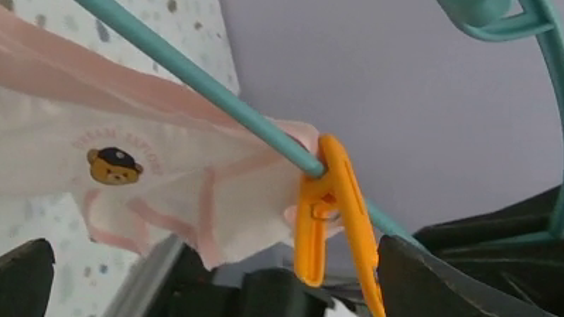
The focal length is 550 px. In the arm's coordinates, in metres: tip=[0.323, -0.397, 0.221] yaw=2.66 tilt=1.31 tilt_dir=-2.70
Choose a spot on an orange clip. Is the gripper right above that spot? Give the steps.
Orange clip: pixel (327, 196)
Spot straight below the gripper: left of the picture
Gap right in the picture ≈ 0.062 m
Gap up in the picture ≈ 0.010 m
Picture right, in the arm's axes = (cos(yaw), sin(yaw)) = (cos(2.66), sin(2.66)) = (-0.886, 0.463)
Picture up, in the arm's axes = (-sin(yaw), cos(yaw)) = (-0.463, -0.886)
Move = gap right × picture right + gap up × picture up = 0.062 × (-0.886, 0.463) + 0.010 × (-0.463, -0.886) = (-0.060, 0.020) m
New position = tip + move = (0.323, -0.397) + (-0.060, 0.020) = (0.263, -0.377) m
Length of the move = √((-0.060)² + 0.020²) = 0.063 m
Lined up (within 0.02 m)? 0.063 ≥ 0.02, so no
